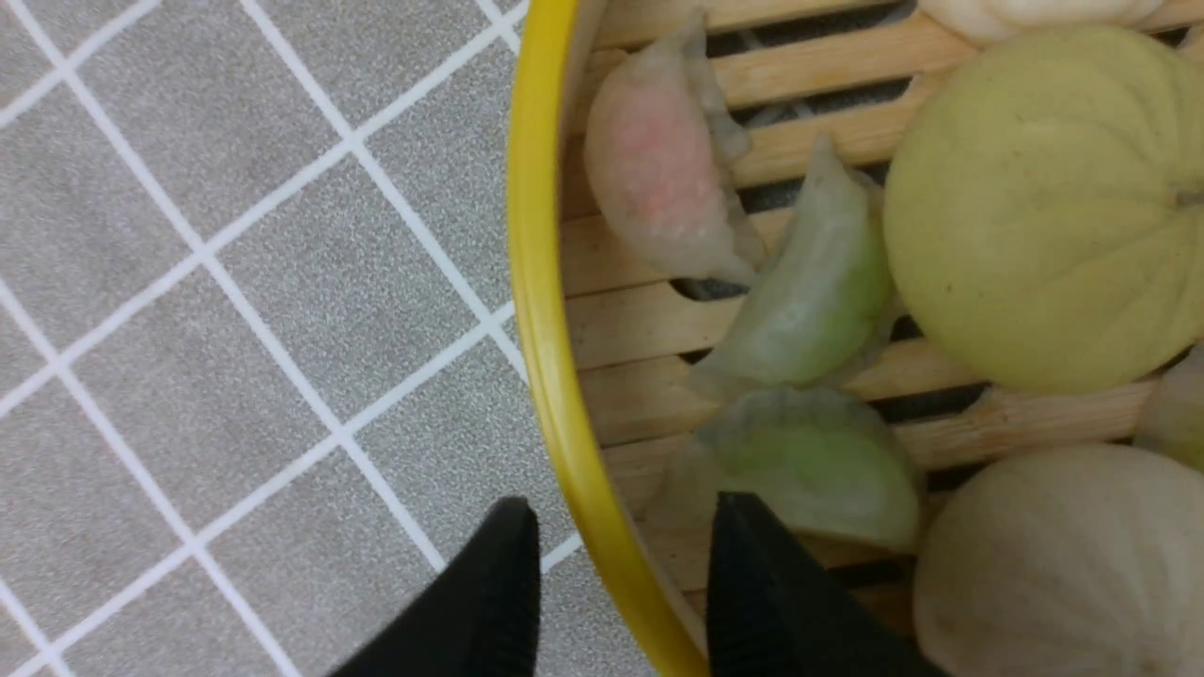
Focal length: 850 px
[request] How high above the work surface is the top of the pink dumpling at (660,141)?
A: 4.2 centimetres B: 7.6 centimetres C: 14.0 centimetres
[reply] A: 4.2 centimetres
